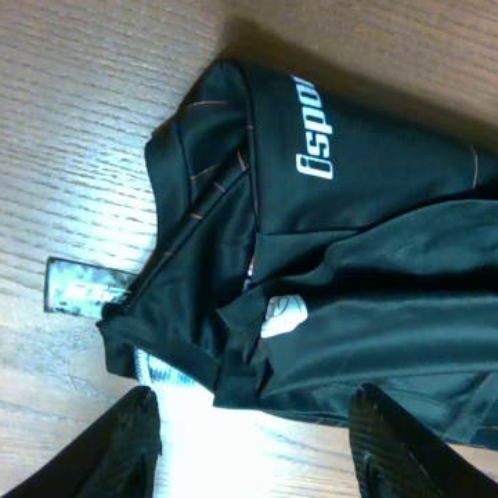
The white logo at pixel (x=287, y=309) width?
approx. 0.7 in

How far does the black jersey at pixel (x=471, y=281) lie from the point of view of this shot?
approx. 8.1 in

